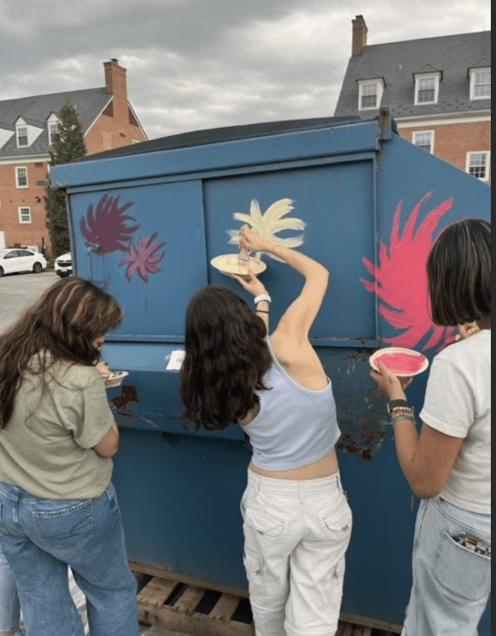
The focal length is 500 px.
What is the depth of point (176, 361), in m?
2.334
